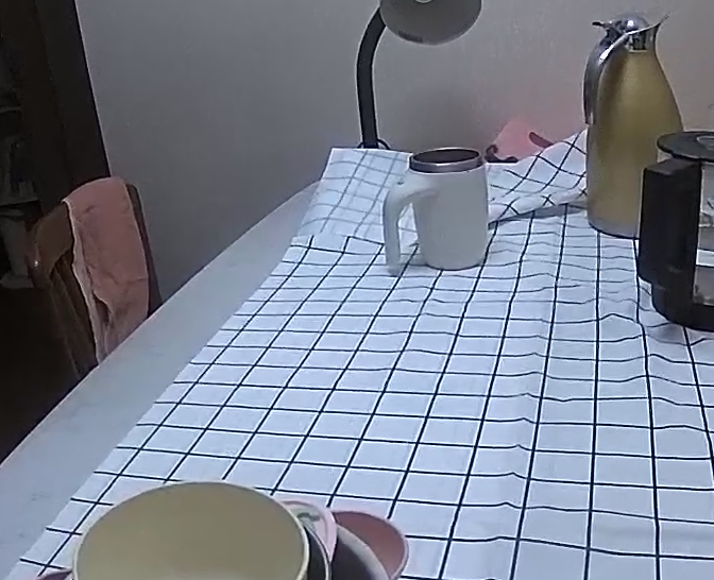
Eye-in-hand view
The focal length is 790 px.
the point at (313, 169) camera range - 153.1 cm
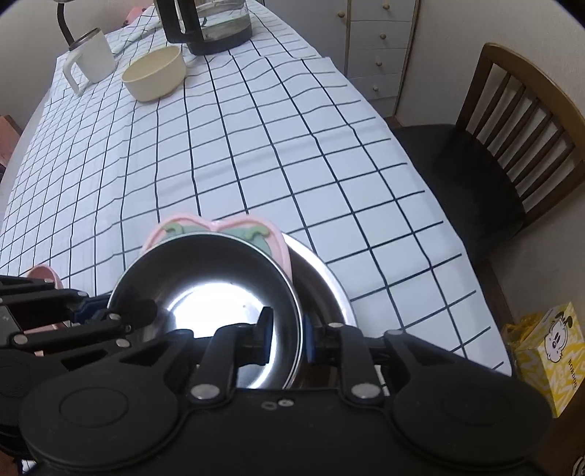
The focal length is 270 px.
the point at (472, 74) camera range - 61.1 cm
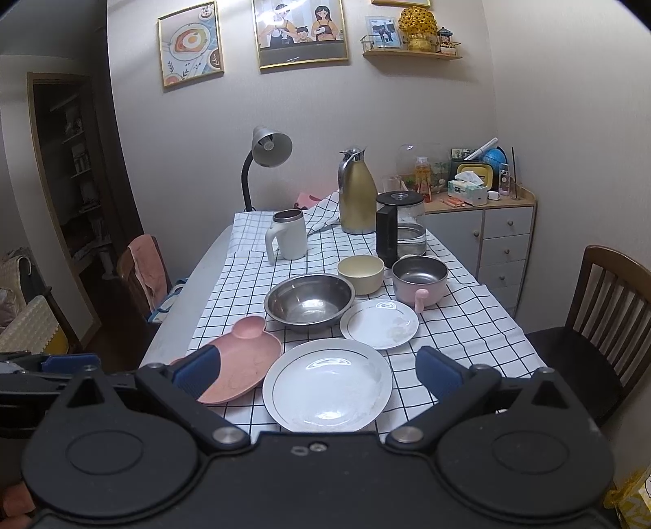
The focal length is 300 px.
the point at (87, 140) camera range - 201.0 cm
